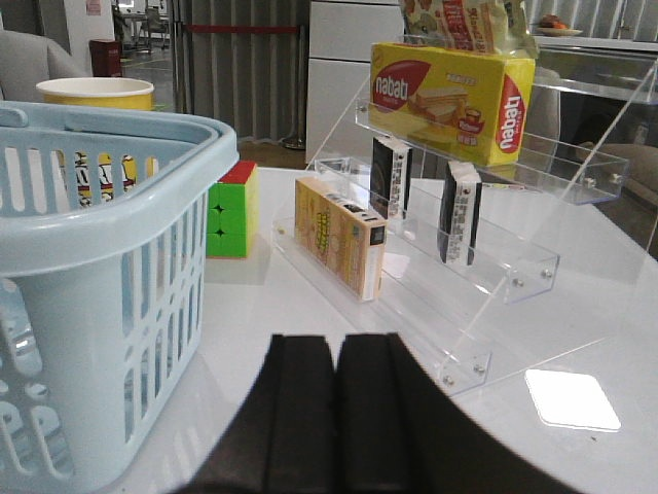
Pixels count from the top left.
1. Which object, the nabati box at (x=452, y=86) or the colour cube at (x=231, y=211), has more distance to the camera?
That would be the colour cube.
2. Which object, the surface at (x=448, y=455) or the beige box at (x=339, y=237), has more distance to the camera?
That would be the beige box at (x=339, y=237).
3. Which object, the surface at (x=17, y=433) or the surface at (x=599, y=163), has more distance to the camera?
That would be the surface at (x=599, y=163).
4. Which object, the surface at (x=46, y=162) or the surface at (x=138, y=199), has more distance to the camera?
That would be the surface at (x=46, y=162).
